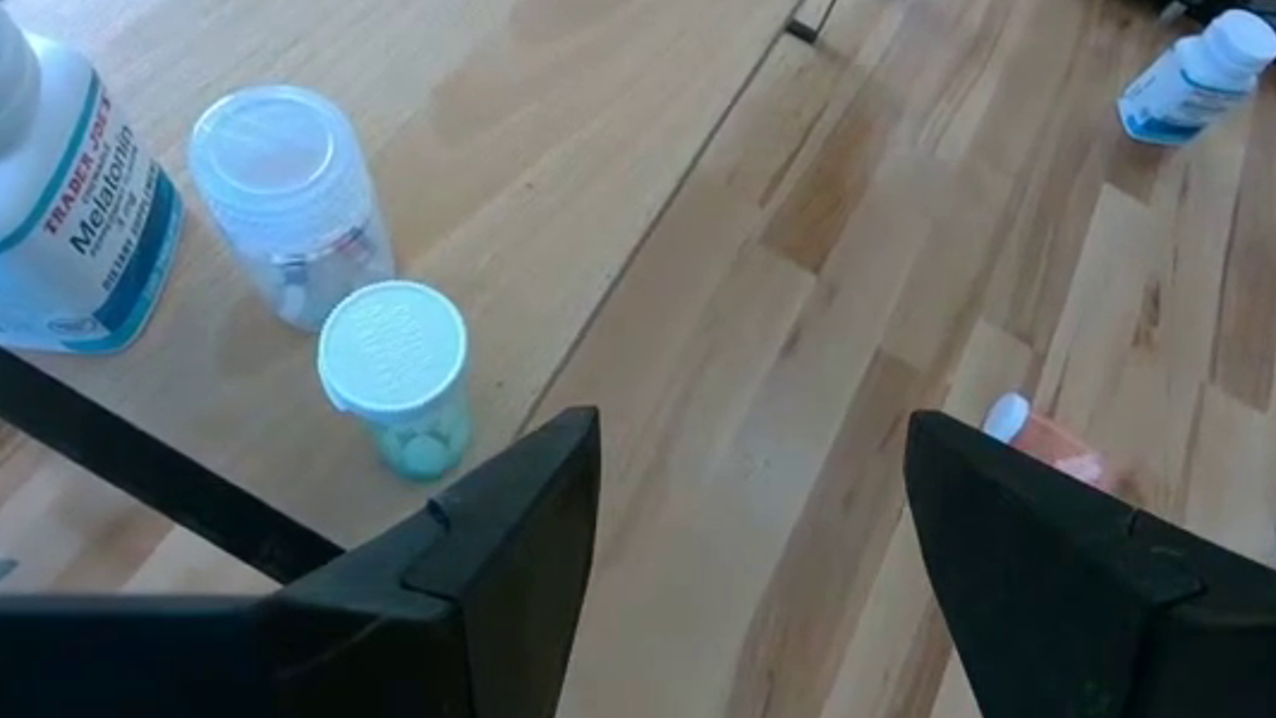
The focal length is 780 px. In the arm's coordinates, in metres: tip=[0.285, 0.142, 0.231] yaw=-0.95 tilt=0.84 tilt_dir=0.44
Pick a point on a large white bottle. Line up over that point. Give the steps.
Large white bottle: pixel (51, 197)
Spot straight below the gripper: (610, 622)
Offset right in the picture ≈ -0.131 m
Offset up in the picture ≈ 0.056 m
Picture right, in the arm's axes = (cos(yaw), sin(yaw)) = (cos(-0.95), sin(-0.95)) = (0.582, -0.813)
Picture up, in the arm's axes = (-sin(yaw), cos(yaw)) = (0.813, 0.582)
Move = offset right × picture right + offset up × picture up = -0.131 × (0.582, -0.813) + 0.056 × (0.813, 0.582) = (-0.031, 0.139) m
Target = tip + move = (0.285, 0.142) + (-0.031, 0.139) = (0.254, 0.281) m
Distance to move = √((-0.031)² + 0.139²) = 0.142 m
Already lined up (within 0.02 m)? 0.142 ≥ 0.02, so no
